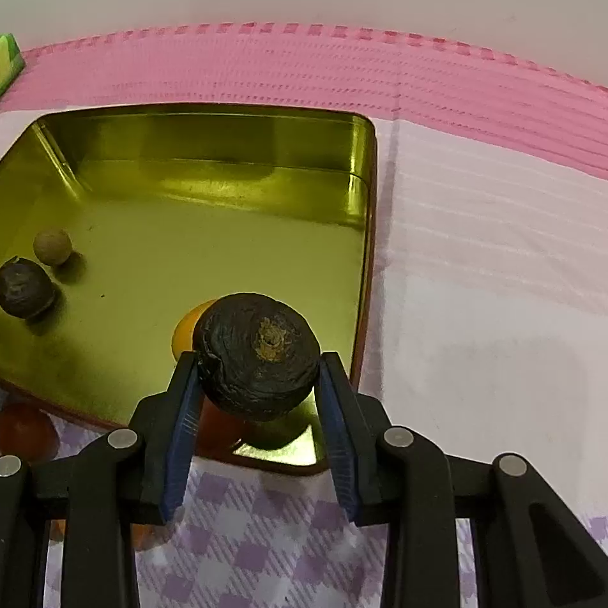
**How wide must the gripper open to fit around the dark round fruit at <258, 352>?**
35 millimeters.

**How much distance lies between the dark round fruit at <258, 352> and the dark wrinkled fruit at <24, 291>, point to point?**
158 millimeters.

